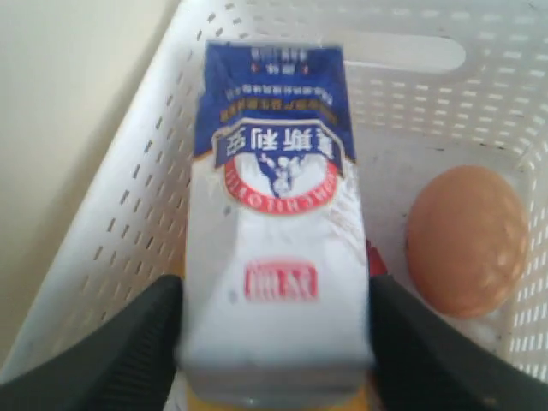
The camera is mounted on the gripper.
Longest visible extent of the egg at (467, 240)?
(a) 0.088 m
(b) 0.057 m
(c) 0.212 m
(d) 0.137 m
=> b
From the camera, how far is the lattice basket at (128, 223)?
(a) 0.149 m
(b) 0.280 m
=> a
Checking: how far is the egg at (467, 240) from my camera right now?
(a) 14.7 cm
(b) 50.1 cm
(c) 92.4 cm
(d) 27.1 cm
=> a
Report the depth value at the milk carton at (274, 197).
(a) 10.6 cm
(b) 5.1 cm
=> a
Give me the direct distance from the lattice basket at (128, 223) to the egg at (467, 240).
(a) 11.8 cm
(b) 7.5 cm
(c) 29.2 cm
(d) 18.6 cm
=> a
